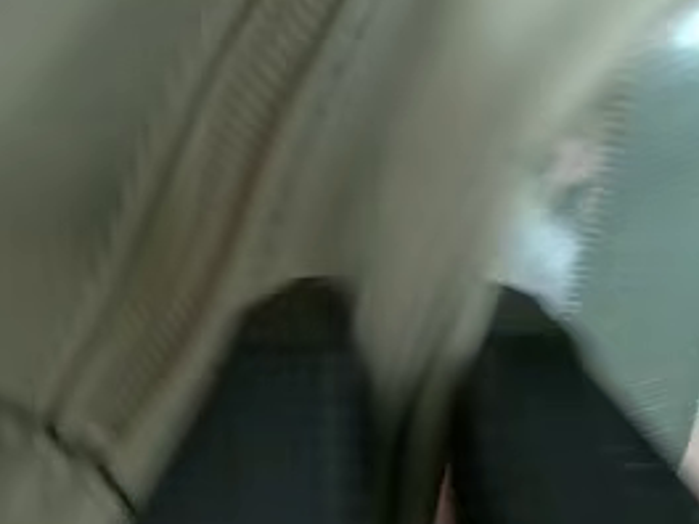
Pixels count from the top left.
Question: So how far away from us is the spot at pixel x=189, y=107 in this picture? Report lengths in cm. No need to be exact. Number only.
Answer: 10

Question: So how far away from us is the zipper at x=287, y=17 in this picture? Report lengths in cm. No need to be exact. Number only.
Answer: 10

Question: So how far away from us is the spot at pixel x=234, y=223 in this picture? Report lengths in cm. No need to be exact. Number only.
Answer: 10

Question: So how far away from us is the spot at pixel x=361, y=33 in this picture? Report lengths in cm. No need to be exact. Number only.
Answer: 9

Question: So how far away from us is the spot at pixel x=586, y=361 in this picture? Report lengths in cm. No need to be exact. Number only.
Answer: 8

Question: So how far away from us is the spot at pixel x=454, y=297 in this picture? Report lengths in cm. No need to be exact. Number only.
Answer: 8

